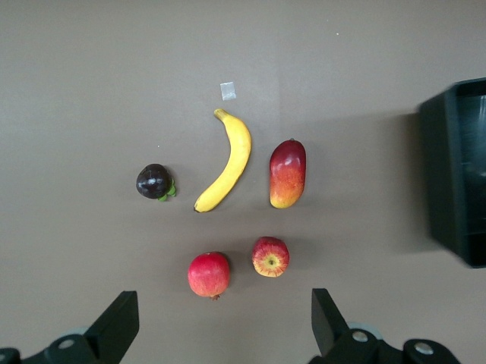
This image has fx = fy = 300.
Prompt: Which direction, right or left, would the yellow banana travel in this view if relocated farther from the gripper on the same side?
Response: left

Prompt: If rows were numbered upward starting from the bottom edge, which of the yellow banana or the apple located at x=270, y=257 would be in a lower-numbered row?
Response: the apple

